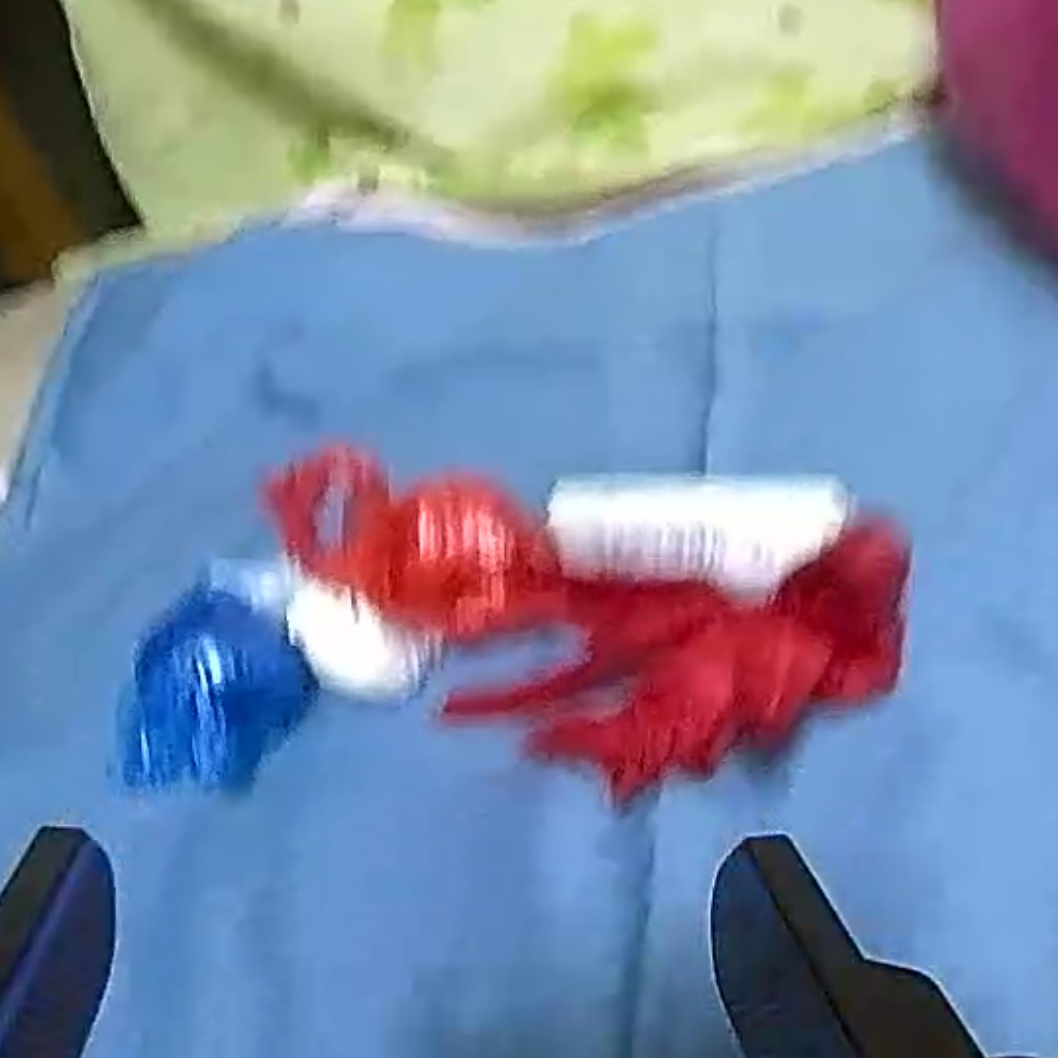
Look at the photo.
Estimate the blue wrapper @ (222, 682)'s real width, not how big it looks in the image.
about 6.8 cm
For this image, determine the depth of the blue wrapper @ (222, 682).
about 46.4 cm
